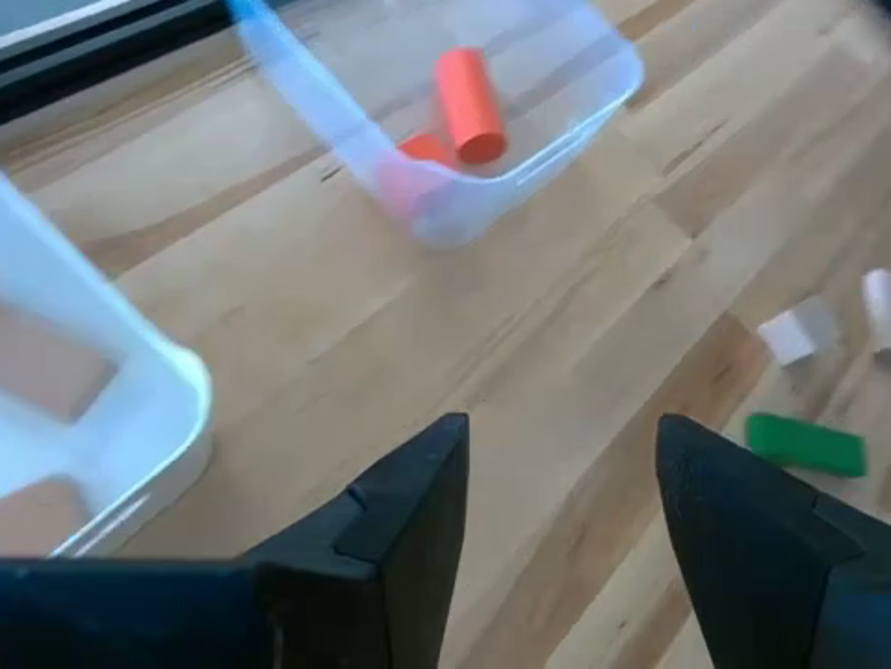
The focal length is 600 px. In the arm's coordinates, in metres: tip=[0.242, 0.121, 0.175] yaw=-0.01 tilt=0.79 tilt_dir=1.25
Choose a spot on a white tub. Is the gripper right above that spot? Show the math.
White tub: pixel (28, 415)
Spot straight below the gripper: (420, 535)
Error right in the picture ≈ -0.166 m
Error up in the picture ≈ 0.043 m
Picture right, in the arm's axes = (cos(yaw), sin(yaw)) = (cos(-0.01), sin(-0.01)) = (1.000, -0.010)
Picture up, in the arm's axes = (-sin(yaw), cos(yaw)) = (0.010, 1.000)
Move = error right × picture right + error up × picture up = -0.166 × (1.000, -0.010) + 0.043 × (0.010, 1.000) = (-0.166, 0.045) m
New position = tip + move = (0.242, 0.121) + (-0.166, 0.045) = (0.076, 0.166) m
Length of the move = √((-0.166)² + 0.045²) = 0.172 m
Lined up (within 0.02 m)? 0.172 ≥ 0.02, so no
